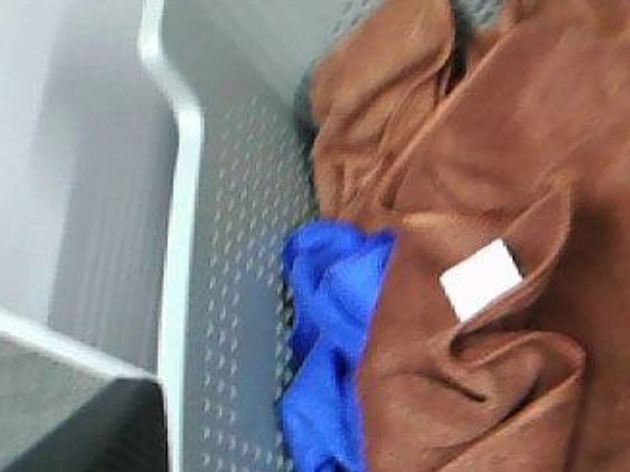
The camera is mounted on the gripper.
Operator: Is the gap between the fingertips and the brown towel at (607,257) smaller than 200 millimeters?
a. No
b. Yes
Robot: a. No
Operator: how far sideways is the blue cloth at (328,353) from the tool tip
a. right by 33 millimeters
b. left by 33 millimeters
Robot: b. left by 33 millimeters
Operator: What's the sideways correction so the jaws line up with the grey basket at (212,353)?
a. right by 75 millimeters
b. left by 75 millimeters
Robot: b. left by 75 millimeters
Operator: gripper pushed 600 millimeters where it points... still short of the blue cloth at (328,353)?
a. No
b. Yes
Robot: a. No
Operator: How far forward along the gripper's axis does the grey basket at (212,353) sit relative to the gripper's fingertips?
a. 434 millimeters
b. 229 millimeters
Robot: b. 229 millimeters
